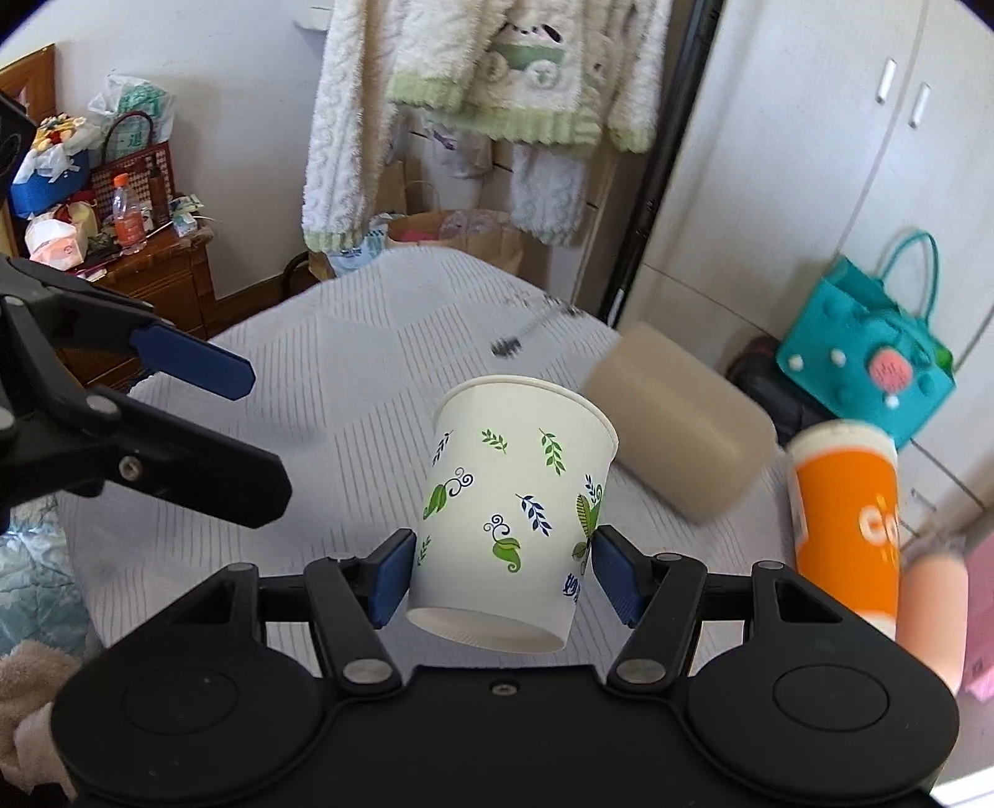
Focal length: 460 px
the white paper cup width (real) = 2.0 inches
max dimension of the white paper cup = 3.3 inches
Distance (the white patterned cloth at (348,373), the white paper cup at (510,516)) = 8.1 inches
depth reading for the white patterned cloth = 11.4 inches
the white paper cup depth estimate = 4.9 inches
